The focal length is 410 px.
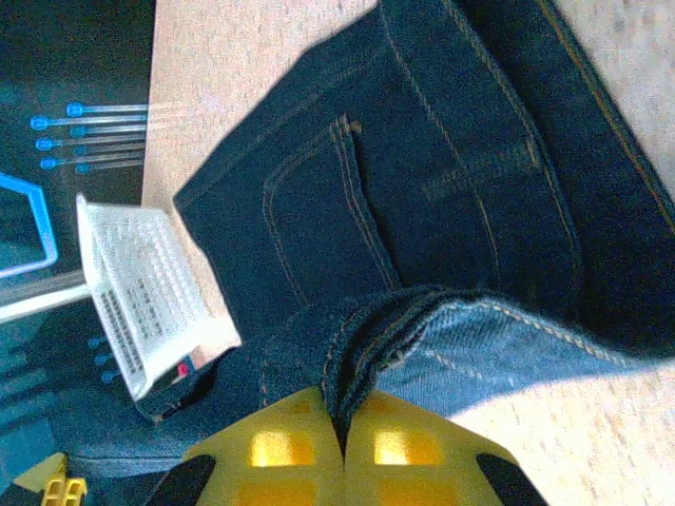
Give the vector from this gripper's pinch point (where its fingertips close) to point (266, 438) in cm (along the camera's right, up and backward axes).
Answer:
(-1.4, 0.3, 2.2)

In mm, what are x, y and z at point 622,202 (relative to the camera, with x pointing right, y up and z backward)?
(104, 20, -150)

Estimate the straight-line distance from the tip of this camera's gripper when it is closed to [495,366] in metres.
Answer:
0.105

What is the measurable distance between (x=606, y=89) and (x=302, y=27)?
19.0cm

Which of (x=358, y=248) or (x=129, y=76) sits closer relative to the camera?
(x=358, y=248)

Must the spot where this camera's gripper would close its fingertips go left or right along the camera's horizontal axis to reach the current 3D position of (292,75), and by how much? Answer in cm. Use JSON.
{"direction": "left", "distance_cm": 3.3}

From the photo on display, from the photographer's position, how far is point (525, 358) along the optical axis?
161 mm

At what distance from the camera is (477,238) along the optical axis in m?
0.204

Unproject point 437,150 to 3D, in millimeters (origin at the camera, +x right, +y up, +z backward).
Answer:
(50, 54, -208)

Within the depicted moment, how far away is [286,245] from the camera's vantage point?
0.344 m

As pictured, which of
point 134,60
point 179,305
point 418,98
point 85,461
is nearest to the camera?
point 418,98

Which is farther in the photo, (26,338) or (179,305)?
(26,338)

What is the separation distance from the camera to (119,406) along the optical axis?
75.2 centimetres

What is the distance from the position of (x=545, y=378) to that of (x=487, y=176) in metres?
0.095

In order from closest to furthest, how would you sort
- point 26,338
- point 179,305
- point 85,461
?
point 85,461
point 179,305
point 26,338

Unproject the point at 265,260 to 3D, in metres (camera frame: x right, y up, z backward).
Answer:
(-0.068, -0.003, -0.381)

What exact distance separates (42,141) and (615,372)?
630 millimetres

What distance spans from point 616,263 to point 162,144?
1.742 ft

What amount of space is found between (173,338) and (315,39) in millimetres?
407

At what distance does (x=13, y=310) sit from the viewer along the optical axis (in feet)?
2.446

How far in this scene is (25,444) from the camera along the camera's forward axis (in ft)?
2.210

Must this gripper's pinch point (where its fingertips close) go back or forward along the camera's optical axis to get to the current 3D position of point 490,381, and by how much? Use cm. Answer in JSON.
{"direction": "forward", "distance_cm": 9.8}

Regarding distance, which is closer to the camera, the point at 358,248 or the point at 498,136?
the point at 498,136

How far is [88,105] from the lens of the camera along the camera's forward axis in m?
0.503

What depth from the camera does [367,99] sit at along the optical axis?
235mm

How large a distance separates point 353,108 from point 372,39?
3.9cm

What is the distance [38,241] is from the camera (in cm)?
67.3
